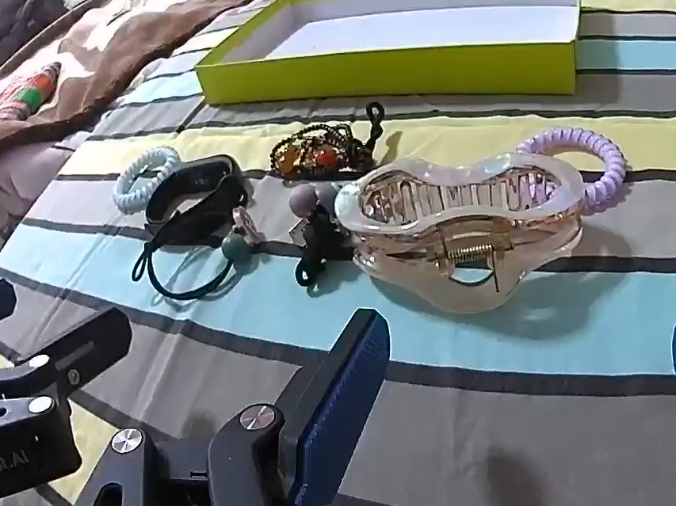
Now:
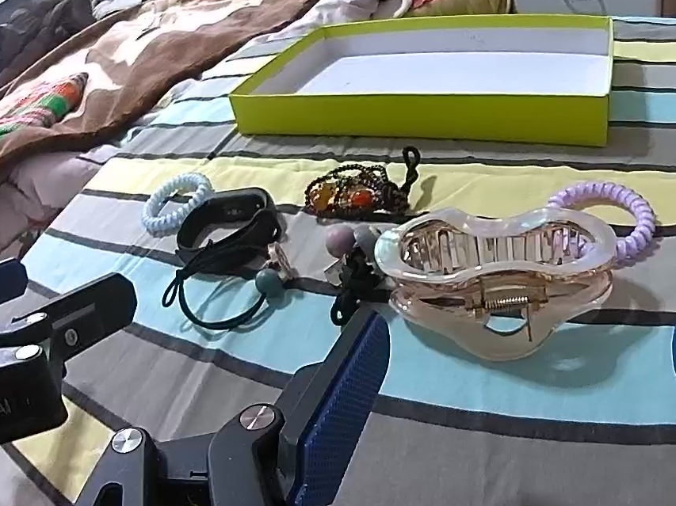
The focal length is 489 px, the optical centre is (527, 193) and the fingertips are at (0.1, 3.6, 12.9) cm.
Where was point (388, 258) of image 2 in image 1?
[348, 212]
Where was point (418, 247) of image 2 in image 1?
[381, 201]
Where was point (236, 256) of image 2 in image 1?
[203, 224]
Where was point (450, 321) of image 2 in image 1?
[415, 274]
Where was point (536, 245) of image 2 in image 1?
[501, 193]
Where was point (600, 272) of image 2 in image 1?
[567, 217]
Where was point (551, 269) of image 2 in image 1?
[514, 214]
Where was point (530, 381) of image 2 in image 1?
[498, 333]
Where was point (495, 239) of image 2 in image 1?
[459, 188]
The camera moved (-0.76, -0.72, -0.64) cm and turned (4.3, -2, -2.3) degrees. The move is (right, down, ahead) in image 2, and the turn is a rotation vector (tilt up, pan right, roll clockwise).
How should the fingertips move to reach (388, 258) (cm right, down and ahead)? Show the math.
Same point in image 1: (348, 212)
Lens distortion: too large to triangulate
Estimated depth ≈ 17.6 cm
Right of the camera ≈ -5.2 cm
Down from the camera ≈ 2.4 cm
Offset = (right, down, depth) - fingertips = (-5.2, 2.4, 17.6) - (0.1, 3.6, 12.9) = (-5.3, -1.2, 4.7) cm
Between the fingers? no
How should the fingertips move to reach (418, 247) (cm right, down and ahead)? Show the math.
Same point in image 1: (381, 201)
Lens distortion: too large to triangulate
Estimated depth ≈ 18.2 cm
Right of the camera = (x - centre x) × depth / focal length = (418 - 527) × 18.2 / 489 = -4.1 cm
Down from the camera = (y - centre y) × depth / focal length = (247 - 193) × 18.2 / 489 = 2.0 cm
Offset = (right, down, depth) - fingertips = (-4.1, 2.0, 18.2) - (0.1, 3.6, 12.9) = (-4.2, -1.6, 5.3) cm
Between the fingers? no
